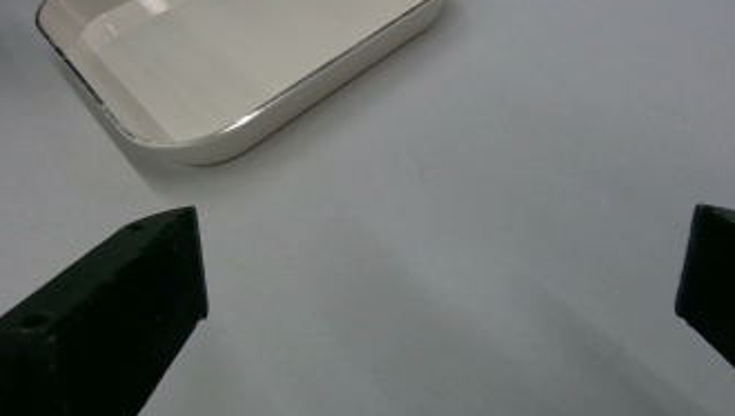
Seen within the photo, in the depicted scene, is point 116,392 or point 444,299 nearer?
point 116,392

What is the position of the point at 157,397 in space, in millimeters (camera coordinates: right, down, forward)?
(-54, 49, 131)

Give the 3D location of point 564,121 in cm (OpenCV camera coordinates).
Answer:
(6.9, -3.0, 16.4)

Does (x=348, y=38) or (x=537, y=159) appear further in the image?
(x=348, y=38)

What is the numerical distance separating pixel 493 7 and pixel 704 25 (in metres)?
0.085

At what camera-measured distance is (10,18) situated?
0.260m

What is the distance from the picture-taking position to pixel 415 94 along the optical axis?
18.3cm

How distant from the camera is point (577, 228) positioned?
140mm

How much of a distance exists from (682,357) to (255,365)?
4.26 inches

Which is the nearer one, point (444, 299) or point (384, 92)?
point (444, 299)

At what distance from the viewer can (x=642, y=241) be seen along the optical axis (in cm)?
13.4

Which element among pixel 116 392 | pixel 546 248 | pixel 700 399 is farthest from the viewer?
pixel 546 248

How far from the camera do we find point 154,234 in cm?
7.8

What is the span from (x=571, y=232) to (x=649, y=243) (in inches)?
0.84

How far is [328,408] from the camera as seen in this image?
0.402 feet

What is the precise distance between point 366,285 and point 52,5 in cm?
20.4

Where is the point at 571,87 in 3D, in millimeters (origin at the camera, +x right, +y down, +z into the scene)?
(76, -45, 173)

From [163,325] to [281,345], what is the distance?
59 mm

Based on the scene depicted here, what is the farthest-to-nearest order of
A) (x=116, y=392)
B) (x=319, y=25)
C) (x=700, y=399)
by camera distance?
(x=319, y=25)
(x=700, y=399)
(x=116, y=392)

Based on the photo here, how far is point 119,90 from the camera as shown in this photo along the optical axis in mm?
207

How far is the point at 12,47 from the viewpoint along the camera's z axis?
24.3cm

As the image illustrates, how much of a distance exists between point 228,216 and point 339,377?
0.217 feet

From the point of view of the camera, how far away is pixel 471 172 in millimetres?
158
